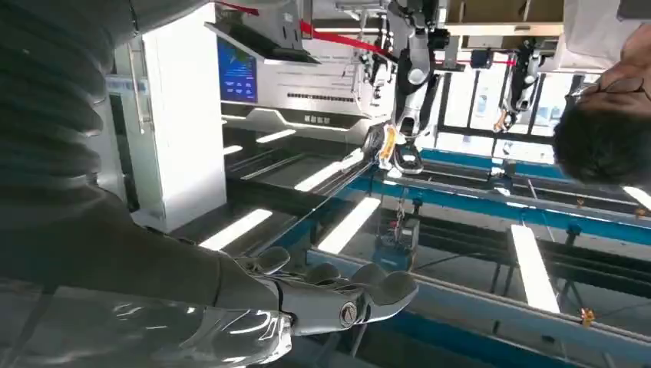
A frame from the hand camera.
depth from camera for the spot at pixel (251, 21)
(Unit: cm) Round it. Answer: 134
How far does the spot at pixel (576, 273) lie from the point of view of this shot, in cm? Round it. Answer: 312
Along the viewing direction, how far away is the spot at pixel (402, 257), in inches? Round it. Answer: 93
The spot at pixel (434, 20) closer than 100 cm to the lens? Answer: no
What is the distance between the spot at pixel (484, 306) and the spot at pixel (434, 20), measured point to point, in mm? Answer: 1935
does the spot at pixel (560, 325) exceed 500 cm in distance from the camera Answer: no
